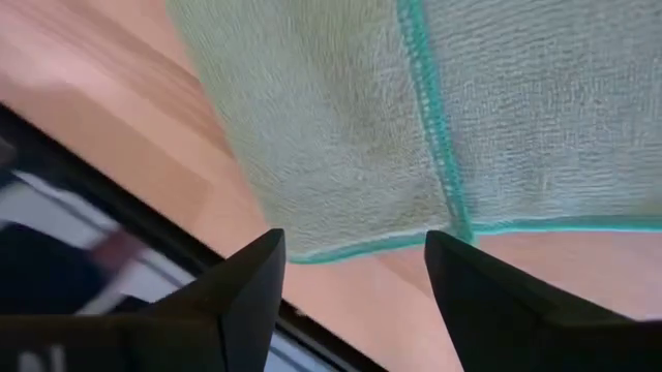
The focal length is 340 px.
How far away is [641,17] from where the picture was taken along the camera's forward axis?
0.083 m

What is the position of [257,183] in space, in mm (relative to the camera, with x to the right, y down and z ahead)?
(-33, -1, 155)

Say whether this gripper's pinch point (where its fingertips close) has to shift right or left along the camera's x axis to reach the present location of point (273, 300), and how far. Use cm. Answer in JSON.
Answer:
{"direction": "left", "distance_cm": 2.6}

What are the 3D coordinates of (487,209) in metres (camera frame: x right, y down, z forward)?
(0.058, 0.009, 0.123)

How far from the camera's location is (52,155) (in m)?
0.193

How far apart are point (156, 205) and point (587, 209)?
200 millimetres

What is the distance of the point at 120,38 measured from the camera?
0.138 metres

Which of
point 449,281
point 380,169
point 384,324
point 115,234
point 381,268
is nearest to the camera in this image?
point 449,281

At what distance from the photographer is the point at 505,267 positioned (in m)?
0.078

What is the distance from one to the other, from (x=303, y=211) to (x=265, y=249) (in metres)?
0.068

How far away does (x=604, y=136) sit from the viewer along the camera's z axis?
99mm

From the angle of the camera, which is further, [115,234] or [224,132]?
[115,234]

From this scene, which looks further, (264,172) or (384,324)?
(384,324)

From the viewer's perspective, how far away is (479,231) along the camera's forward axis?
0.129 meters

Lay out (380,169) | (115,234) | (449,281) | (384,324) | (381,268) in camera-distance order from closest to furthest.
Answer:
1. (449,281)
2. (380,169)
3. (381,268)
4. (384,324)
5. (115,234)

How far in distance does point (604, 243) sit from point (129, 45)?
19.6 centimetres

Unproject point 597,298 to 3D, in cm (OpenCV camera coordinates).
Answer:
(10.3, 4.3, 12.8)

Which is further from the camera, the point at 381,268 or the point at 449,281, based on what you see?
the point at 381,268

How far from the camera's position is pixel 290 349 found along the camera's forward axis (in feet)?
0.694

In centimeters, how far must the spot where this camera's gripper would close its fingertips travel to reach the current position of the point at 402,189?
3.3

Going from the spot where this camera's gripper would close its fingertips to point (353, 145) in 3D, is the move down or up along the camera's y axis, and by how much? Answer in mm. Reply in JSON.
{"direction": "up", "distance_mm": 34}

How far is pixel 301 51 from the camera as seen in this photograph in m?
0.116

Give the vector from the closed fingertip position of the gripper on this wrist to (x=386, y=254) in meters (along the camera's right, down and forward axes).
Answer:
(0.015, 0.012, 0.041)

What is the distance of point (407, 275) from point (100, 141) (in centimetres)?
17.1

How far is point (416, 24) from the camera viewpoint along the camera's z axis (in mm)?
100

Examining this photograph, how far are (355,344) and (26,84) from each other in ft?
0.743

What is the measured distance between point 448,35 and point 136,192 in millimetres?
178
